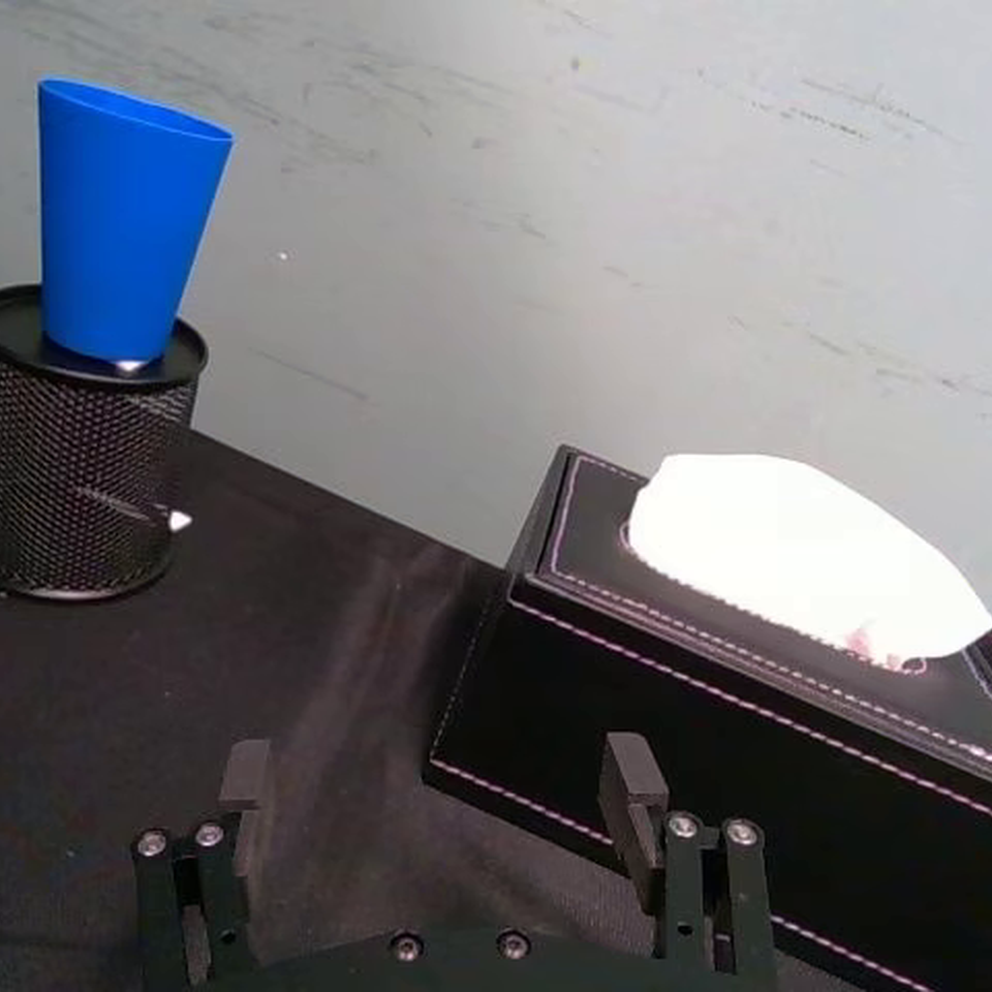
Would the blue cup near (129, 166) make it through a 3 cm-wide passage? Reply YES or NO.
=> NO
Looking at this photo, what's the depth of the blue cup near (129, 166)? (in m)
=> 0.247 m
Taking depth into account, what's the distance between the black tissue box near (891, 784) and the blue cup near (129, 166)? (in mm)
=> 290 mm
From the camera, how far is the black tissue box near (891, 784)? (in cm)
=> 23.3 cm
